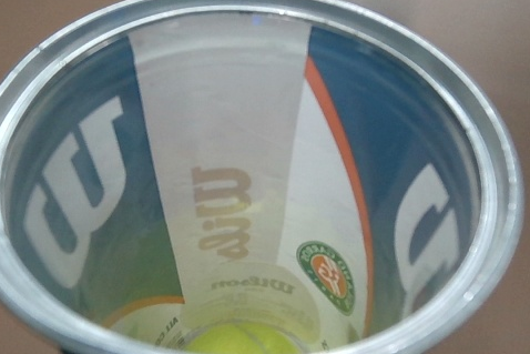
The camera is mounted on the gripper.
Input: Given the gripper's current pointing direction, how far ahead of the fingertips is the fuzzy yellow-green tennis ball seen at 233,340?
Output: 5.6 centimeters.
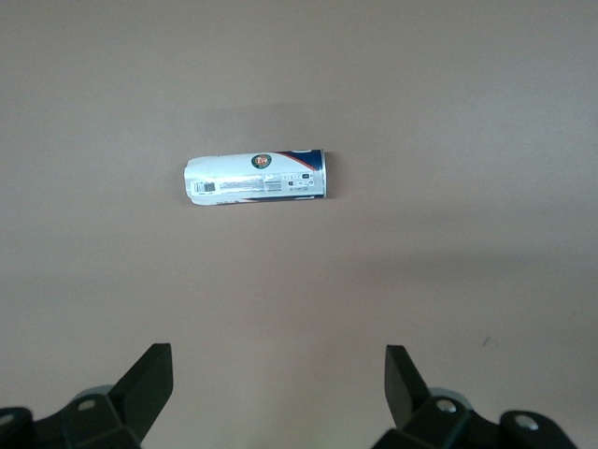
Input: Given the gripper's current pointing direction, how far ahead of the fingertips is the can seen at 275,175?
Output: 37.1 centimeters.
